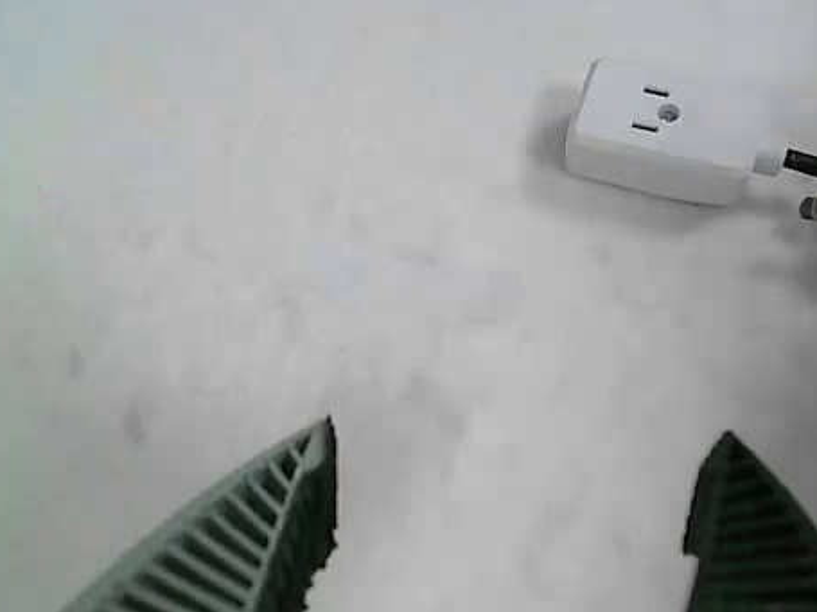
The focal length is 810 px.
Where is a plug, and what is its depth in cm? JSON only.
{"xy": [676, 137], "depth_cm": 21.6}
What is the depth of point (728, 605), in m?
0.088
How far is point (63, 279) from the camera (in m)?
0.249
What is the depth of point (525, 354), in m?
0.218
